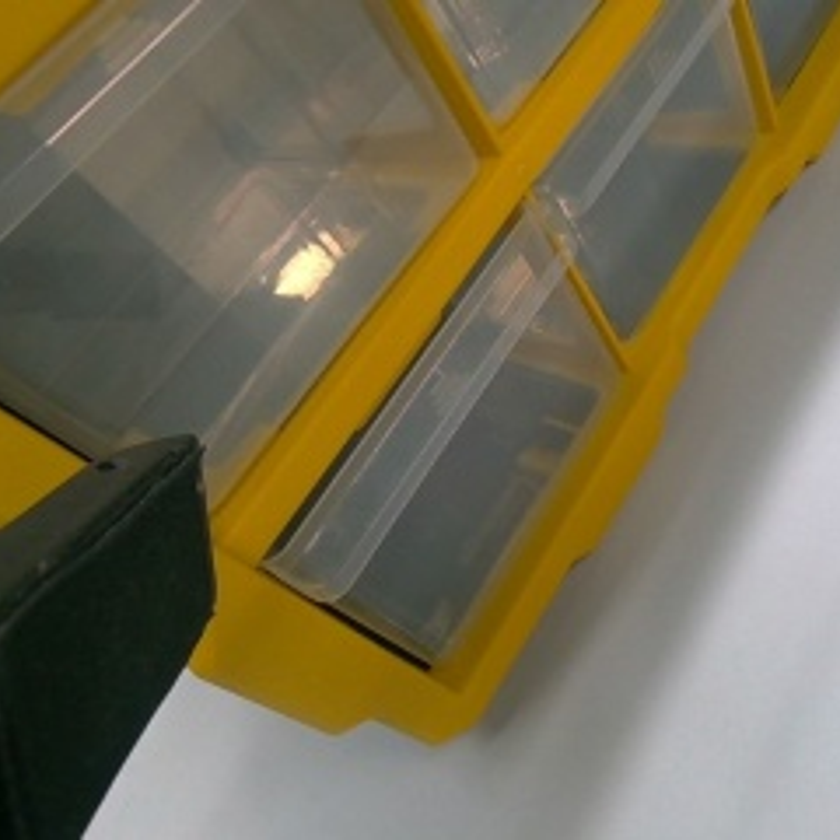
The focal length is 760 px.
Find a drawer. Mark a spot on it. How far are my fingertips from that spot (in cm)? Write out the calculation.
Where the fingertips would meet: at (548, 470), depth ≈ 11.4 cm
Drawer: at (439, 519), depth ≈ 21.4 cm
Ahead = object depth - fingertip depth = 21.4 - 11.4 = 10.0 cm
Right of the fingertips ≈ -2.2 cm
Down from the fingertips ≈ 2.0 cm
Total distance = sqrt(ahead^2 + right^2 + down^2) = sqrt(10.0^2 + (-2.2)^2 + 2.0^2) = 10.4 cm
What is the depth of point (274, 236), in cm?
16.3
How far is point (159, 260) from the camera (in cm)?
14.6
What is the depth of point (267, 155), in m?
0.16
